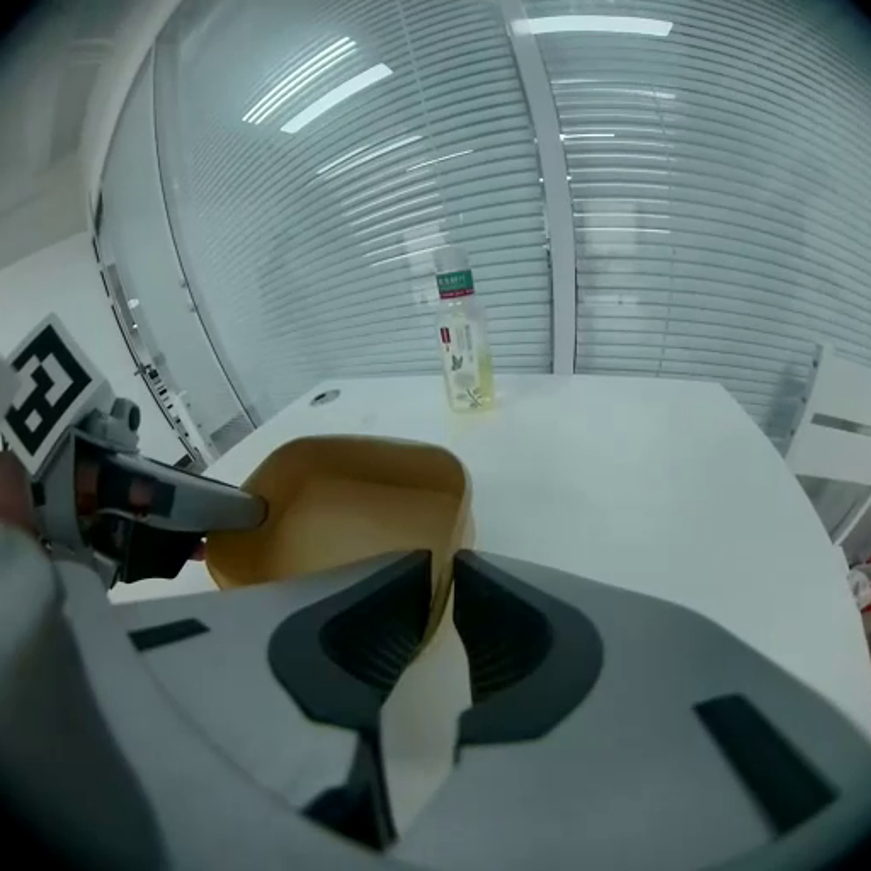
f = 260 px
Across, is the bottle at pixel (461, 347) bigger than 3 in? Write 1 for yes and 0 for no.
0
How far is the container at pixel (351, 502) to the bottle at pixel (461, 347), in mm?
198 mm or so.
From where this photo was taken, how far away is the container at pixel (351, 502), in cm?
Roughly 17.8 cm.
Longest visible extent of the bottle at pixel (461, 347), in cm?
Around 18.6 cm, longest side.
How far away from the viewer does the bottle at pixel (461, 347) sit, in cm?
Somewhere near 28.1 cm.
